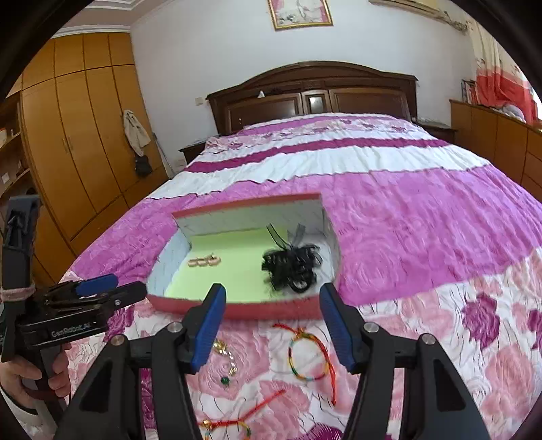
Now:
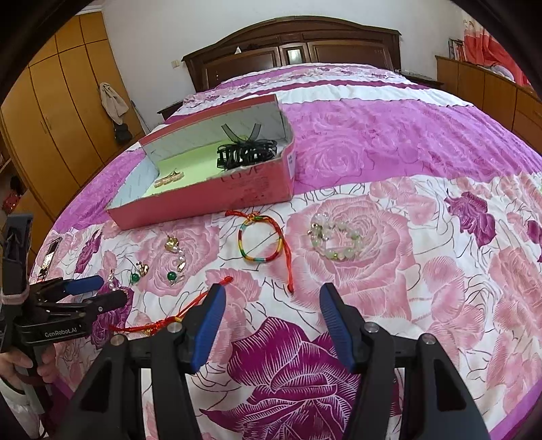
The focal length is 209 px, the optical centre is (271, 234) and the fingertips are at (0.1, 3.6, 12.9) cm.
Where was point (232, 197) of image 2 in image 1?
[279, 310]
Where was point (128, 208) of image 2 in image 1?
[170, 302]
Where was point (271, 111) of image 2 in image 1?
[314, 208]
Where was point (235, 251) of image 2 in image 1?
[286, 366]
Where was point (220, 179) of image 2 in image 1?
[273, 303]
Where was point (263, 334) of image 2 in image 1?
[312, 434]
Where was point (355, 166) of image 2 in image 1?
[390, 279]
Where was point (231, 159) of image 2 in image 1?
[280, 271]
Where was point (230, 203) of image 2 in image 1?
[276, 314]
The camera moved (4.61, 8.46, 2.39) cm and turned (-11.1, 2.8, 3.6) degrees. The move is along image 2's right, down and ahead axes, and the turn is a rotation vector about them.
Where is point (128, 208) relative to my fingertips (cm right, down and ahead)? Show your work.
In image 1: (170, 302)
Lens distortion: too large to triangulate
Estimated depth ≈ 22.5 cm
Right of the camera ≈ -18.7 cm
Down from the camera ≈ -3.5 cm
From the fingertips = (right, down, depth) - fingertips = (-18.7, -3.5, 22.5) - (0.1, 3.6, 12.9) = (-18.8, -7.1, 9.6) cm
Is that point where the fingertips would close? no
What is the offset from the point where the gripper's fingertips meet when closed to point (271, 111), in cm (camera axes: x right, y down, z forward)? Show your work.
In image 1: (314, 208)
Lens distortion: too large to triangulate
Estimated depth ≈ 27.7 cm
Right of the camera ≈ 0.0 cm
Down from the camera ≈ -18.9 cm
From the fingertips = (right, down, depth) - fingertips = (0.0, -18.9, 27.7) - (0.1, 3.6, 12.9) = (-0.1, -22.5, 14.8) cm
Is that point where the fingertips would close? no
